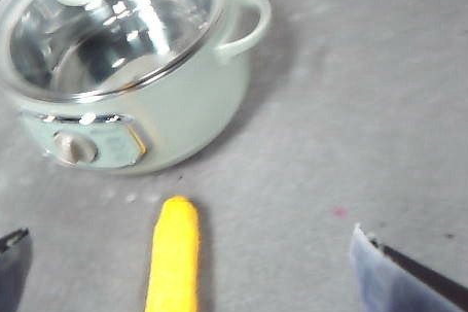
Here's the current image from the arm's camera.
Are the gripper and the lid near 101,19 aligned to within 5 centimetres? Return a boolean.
False
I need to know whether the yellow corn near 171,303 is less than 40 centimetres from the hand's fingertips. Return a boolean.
True
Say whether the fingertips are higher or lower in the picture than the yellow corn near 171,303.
Higher
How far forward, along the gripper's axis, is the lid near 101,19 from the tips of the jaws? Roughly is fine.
43 centimetres
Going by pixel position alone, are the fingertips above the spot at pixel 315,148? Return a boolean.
False
